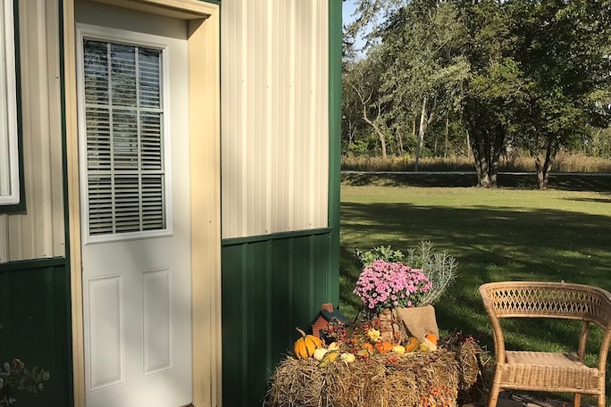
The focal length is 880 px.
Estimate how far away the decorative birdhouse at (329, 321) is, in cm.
591.8
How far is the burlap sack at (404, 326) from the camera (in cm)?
566.8
